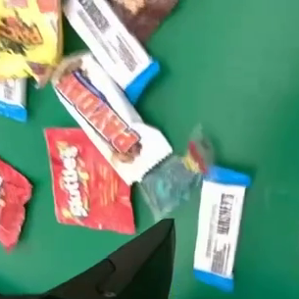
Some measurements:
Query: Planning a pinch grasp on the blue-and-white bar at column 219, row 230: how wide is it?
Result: roughly 3.2 cm
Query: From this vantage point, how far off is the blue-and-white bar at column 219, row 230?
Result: roughly 22.9 cm
